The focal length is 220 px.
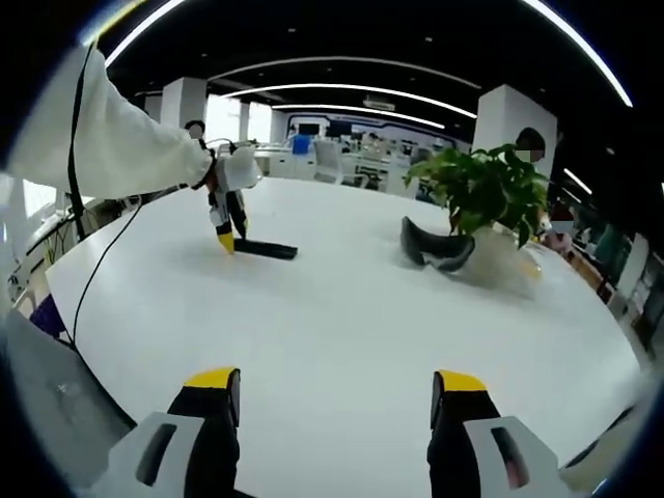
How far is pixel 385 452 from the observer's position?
0.147 m

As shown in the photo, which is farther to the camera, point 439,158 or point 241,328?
point 439,158

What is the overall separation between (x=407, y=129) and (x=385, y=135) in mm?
604

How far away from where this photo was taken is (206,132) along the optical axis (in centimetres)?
360.5

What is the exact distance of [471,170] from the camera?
35.8cm

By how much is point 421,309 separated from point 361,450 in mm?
238

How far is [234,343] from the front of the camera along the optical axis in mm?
239

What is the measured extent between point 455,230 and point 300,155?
122.60 inches

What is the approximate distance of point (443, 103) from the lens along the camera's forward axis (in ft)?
10.201

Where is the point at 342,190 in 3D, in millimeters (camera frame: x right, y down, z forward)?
(46, -353, 958)

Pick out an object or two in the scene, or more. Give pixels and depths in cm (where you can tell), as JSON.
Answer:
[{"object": "remote", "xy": [265, 248], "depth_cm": 42.6}, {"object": "black cable", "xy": [98, 265]}, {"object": "white sleeve", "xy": [104, 145]}]

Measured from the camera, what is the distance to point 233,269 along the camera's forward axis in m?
0.369

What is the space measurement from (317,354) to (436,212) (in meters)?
0.866

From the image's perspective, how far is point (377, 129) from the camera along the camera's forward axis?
181.15 inches

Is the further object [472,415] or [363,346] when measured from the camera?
[363,346]

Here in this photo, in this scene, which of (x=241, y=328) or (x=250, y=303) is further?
(x=250, y=303)

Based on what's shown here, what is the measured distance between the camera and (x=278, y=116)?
15.319 ft

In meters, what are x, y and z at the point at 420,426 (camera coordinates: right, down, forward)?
(0.091, 0.165, 0.170)
